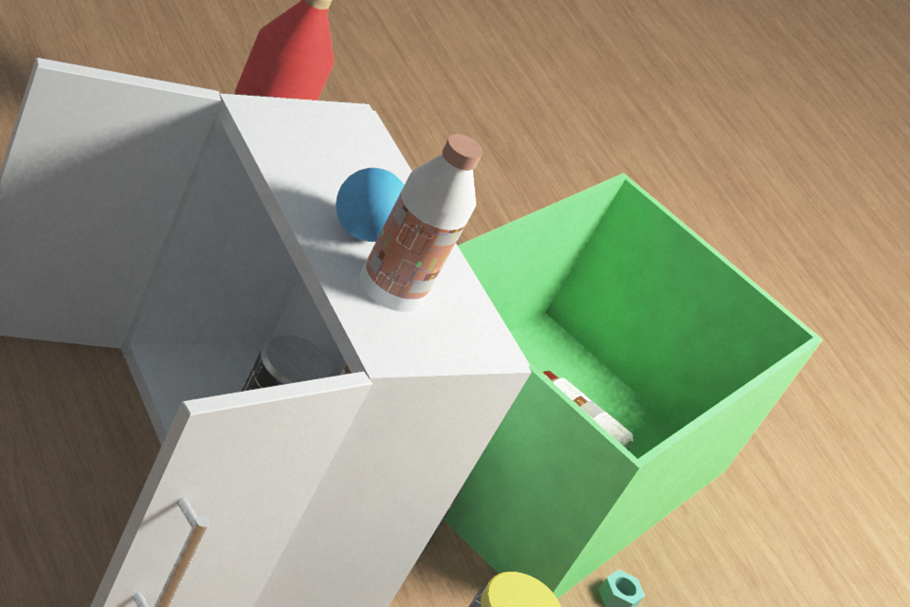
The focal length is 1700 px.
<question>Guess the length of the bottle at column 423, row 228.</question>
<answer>16 cm</answer>
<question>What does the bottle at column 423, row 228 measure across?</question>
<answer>6 cm</answer>
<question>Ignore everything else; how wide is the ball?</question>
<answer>5 cm</answer>
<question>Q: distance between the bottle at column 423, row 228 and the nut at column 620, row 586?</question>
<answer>57 cm</answer>
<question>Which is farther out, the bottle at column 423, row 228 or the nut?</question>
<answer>the nut</answer>
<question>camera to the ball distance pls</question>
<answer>144 cm</answer>
